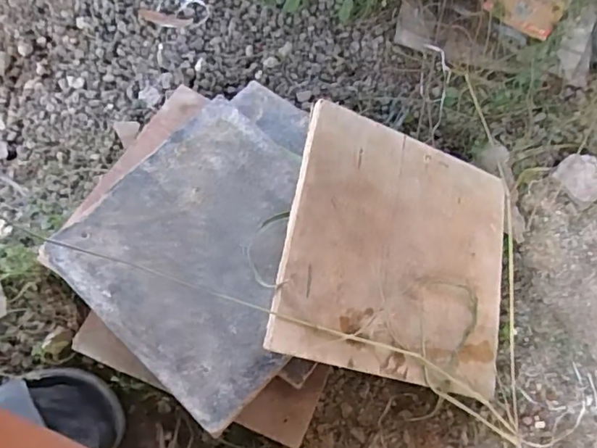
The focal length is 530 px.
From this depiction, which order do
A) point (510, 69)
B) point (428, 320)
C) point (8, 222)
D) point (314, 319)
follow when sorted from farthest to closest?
point (510, 69), point (8, 222), point (428, 320), point (314, 319)

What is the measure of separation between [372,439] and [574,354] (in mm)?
234

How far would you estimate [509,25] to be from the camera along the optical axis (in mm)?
654

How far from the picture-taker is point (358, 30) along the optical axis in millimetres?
694

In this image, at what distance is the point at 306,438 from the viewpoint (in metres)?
0.527

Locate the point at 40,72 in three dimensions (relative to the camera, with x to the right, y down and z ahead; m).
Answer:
(-0.319, -0.188, 0.657)

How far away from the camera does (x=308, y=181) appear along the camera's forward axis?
48.2 centimetres

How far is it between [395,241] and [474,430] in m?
0.211

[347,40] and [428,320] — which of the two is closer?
[428,320]

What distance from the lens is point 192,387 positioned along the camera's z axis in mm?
476

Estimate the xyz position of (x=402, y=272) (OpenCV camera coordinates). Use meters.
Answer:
(0.101, 0.047, 0.514)

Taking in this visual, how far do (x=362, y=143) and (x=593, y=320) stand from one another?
0.321 meters

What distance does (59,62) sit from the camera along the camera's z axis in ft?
2.168

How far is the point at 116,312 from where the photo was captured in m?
0.495

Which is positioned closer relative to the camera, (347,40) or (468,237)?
(468,237)

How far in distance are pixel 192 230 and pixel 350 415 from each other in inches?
9.63

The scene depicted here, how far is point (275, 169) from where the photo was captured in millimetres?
551

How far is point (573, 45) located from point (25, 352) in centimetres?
72.8

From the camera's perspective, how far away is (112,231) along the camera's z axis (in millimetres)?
524

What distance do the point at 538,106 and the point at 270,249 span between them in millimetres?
384

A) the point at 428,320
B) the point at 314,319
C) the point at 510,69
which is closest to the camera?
the point at 314,319

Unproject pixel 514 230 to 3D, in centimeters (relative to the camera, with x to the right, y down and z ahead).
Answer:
(24.7, 0.8, 60.6)

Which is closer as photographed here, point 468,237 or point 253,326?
point 253,326
